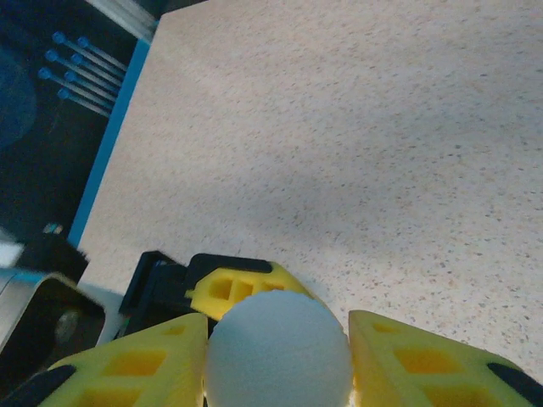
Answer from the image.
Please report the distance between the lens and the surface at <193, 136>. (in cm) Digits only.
51.5
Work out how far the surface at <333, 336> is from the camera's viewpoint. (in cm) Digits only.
8.9
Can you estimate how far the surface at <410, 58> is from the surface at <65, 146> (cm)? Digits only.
63.7
